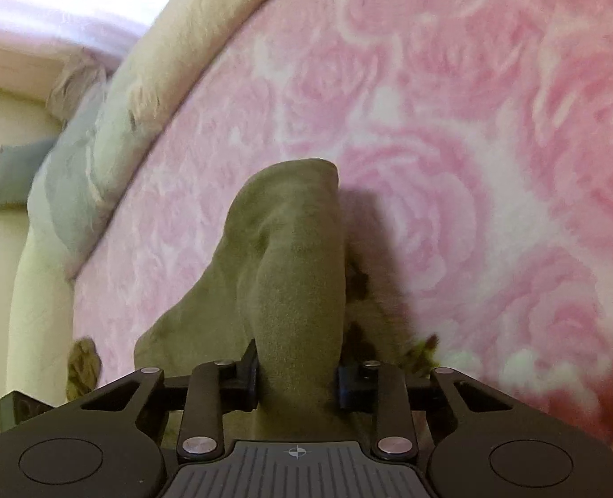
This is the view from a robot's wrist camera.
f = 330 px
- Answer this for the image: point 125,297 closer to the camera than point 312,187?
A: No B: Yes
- A
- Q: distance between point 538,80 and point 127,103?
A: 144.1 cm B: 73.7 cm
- B
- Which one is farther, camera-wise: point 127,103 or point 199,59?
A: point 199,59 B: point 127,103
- B
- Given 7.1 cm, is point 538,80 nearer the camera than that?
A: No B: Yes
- A
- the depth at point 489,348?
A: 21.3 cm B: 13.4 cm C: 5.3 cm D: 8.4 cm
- B
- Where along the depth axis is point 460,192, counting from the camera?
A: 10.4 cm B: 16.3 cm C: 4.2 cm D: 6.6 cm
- B
